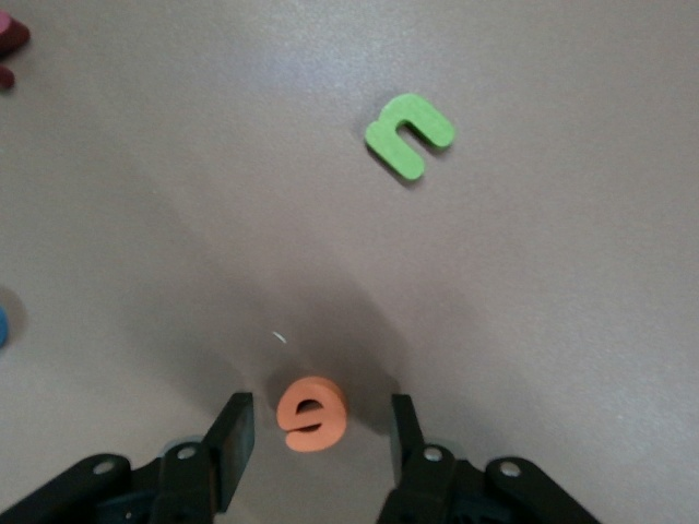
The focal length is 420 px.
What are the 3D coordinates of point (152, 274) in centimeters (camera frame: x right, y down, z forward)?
(-7.4, 0.4, 15.7)

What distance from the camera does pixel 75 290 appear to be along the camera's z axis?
0.158 metres

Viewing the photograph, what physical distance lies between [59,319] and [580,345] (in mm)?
195

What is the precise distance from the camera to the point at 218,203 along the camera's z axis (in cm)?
15.3

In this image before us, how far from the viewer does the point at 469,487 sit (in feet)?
0.353

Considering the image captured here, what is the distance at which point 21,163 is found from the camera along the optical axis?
154 millimetres

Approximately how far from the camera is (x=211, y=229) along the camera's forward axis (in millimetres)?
154

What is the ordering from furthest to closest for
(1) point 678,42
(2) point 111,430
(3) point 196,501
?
(2) point 111,430 > (1) point 678,42 > (3) point 196,501

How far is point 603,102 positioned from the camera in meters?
0.144

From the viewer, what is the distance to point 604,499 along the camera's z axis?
0.159m

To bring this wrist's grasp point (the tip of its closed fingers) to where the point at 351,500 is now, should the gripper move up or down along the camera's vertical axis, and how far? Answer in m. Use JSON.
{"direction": "down", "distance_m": 0.032}

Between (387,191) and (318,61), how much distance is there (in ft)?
0.167

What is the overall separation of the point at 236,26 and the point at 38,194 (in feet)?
0.313

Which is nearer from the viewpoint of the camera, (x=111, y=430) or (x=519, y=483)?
(x=519, y=483)

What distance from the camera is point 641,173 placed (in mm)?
146

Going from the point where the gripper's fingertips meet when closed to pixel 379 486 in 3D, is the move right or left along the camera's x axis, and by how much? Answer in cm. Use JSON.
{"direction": "right", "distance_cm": 2.1}

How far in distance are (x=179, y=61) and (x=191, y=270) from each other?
0.244 ft

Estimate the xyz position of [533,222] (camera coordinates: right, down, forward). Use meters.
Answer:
(0.064, -0.015, 0.149)

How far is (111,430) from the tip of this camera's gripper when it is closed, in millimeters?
83

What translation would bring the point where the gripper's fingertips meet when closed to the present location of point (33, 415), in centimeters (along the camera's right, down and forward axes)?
(-11.4, 0.0, 0.1)

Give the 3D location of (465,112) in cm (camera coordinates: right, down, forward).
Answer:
(3.9, -5.2, 14.6)

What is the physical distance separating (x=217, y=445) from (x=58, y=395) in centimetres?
8.6

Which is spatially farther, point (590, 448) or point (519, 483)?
point (590, 448)

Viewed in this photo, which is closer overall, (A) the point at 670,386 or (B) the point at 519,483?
(B) the point at 519,483

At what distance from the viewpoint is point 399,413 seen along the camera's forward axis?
13.9 cm

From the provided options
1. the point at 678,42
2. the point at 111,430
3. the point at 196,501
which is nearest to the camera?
the point at 196,501

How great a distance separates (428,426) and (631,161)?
0.392 ft
